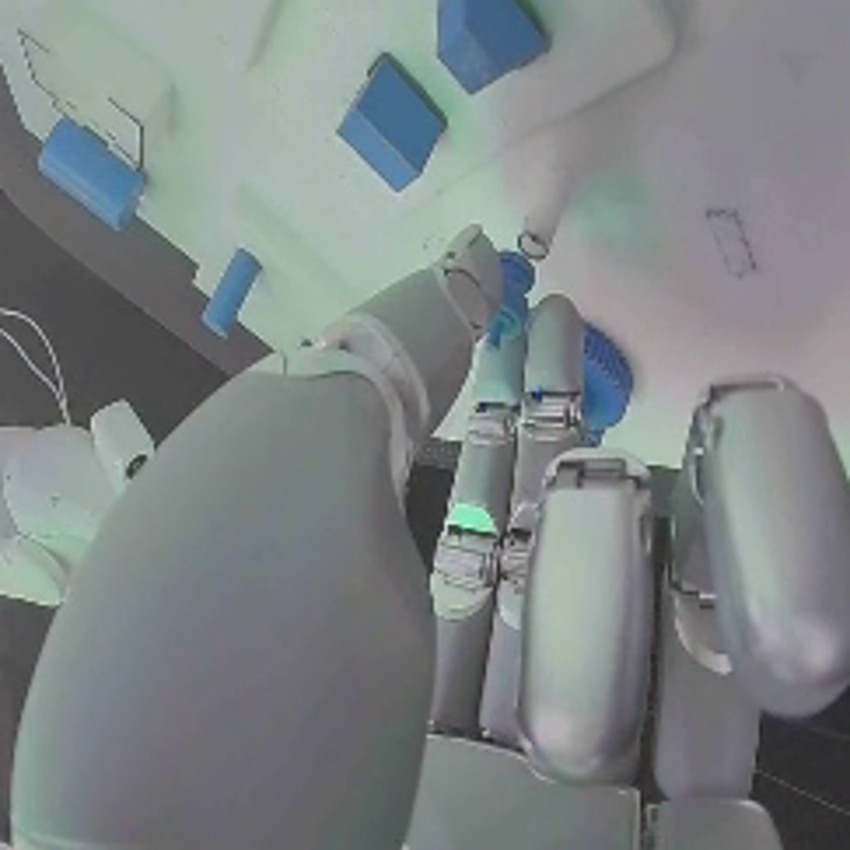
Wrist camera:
I need the width of the small blue block near column 390, row 124.
A. 1.5 inches B. 0.8 inches
Answer: B
